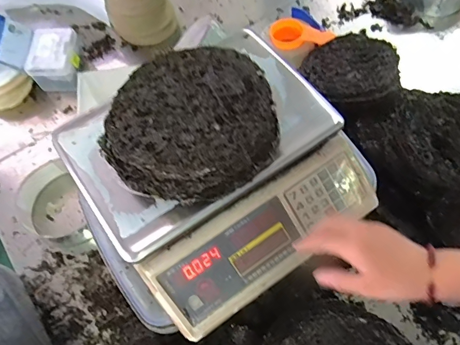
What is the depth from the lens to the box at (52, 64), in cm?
89.6
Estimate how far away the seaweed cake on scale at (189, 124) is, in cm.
47.9
